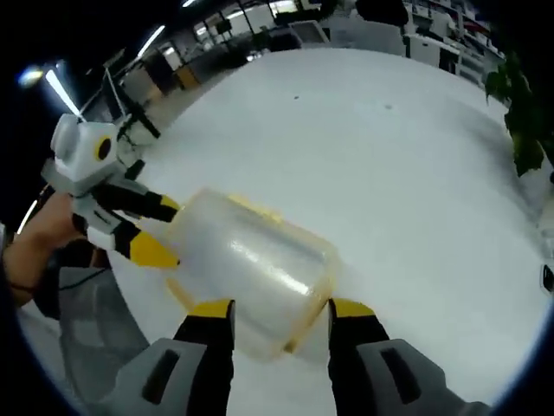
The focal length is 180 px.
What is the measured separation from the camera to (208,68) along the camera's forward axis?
10.682 ft

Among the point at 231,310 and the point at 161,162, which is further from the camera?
the point at 161,162

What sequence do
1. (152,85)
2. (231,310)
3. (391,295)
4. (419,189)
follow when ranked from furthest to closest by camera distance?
(152,85) → (419,189) → (391,295) → (231,310)

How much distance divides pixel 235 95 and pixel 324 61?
36.1 centimetres

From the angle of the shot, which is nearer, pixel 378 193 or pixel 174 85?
pixel 378 193

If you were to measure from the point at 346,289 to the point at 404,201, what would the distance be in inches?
5.25

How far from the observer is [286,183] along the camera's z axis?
26.2cm

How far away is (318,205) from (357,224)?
0.054 metres

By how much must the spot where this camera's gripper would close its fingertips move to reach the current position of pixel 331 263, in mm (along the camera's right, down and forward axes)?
(46, 1, 65)

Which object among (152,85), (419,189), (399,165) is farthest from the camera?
(152,85)

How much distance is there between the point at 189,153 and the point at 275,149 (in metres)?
0.233

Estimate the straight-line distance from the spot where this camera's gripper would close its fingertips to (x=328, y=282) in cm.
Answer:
7.1

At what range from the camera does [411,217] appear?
0.607 ft

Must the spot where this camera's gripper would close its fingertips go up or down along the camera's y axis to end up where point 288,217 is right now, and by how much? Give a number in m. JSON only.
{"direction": "up", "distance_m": 0.048}

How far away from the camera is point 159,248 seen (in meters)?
0.138

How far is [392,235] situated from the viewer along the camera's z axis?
18.4cm

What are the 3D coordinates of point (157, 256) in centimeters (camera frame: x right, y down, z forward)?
(-10.8, 3.9, 13.3)

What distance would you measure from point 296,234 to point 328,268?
0.185 ft

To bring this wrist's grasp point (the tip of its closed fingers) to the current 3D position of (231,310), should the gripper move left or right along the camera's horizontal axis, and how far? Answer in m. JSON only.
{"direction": "left", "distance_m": 0.039}

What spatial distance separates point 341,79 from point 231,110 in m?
0.322

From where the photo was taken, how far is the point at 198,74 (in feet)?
10.740

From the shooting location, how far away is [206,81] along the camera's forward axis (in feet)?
11.204

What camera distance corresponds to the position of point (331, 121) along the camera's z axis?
304 mm

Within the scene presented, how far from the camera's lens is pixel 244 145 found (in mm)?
336

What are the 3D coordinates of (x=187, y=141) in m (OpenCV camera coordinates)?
(-0.251, -0.194, 0.430)

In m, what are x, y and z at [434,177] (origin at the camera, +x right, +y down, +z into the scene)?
(0.229, -0.052, 0.196)

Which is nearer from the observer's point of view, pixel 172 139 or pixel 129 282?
pixel 129 282
